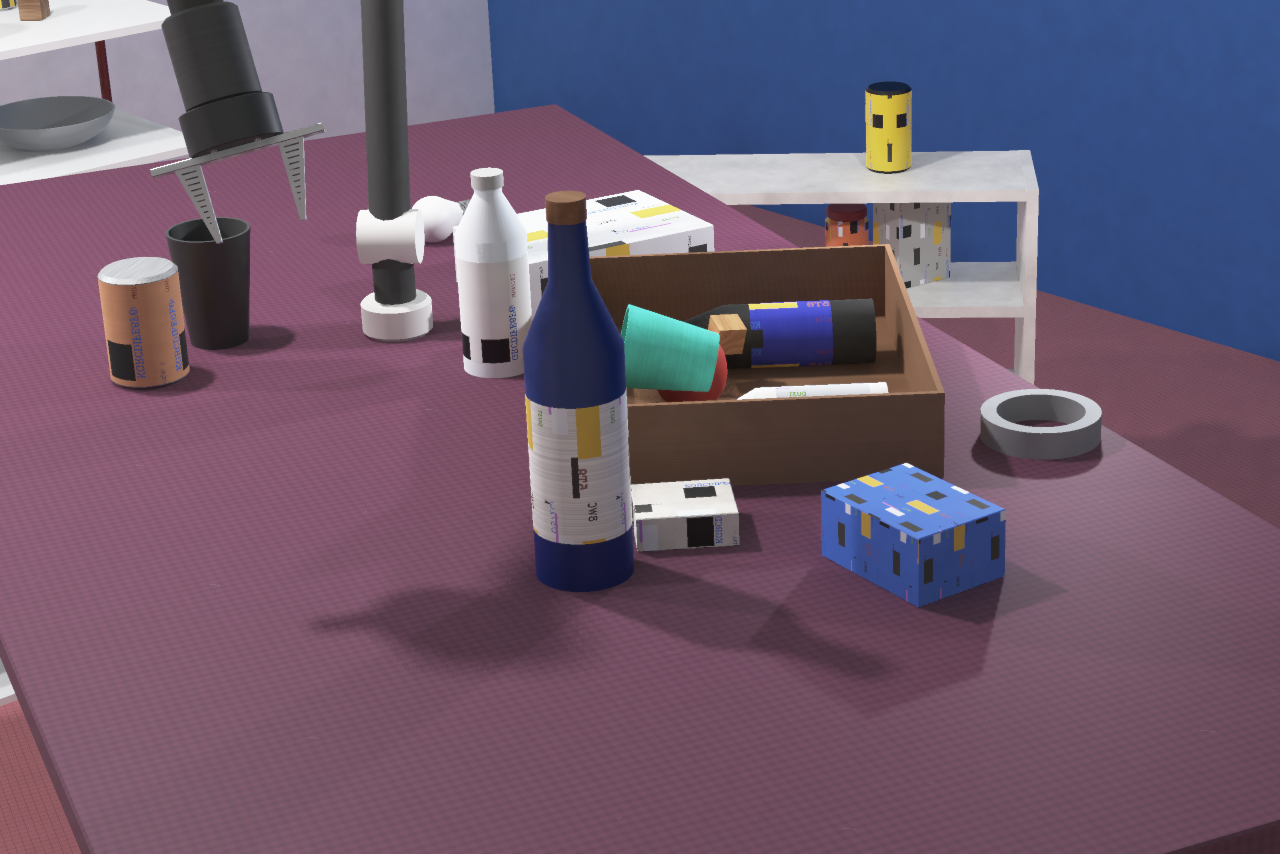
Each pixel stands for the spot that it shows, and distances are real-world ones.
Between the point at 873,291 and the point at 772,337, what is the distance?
189 millimetres

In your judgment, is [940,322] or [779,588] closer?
[779,588]

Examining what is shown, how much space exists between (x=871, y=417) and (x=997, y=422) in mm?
130

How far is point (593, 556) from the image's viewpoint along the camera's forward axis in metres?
1.818

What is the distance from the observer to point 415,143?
304.4 centimetres

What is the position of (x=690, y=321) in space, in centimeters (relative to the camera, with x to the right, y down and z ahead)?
(4.7, -9.8, 223.2)

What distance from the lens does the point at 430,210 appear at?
2.626 metres

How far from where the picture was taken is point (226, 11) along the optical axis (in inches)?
71.18

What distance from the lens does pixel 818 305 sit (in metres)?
2.226

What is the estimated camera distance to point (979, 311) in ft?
11.352

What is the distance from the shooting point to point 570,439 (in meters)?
1.781

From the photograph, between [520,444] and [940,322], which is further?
[940,322]

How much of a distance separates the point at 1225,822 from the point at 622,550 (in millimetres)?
529

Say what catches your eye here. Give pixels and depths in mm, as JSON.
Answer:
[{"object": "cup", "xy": [213, 280], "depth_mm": 2327}, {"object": "box", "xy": [684, 515], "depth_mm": 1882}]

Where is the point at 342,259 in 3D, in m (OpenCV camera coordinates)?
(-0.323, -0.182, 2.613)

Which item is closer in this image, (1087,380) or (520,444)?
(520,444)

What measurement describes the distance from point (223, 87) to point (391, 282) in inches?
22.29

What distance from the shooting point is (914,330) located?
2126 mm
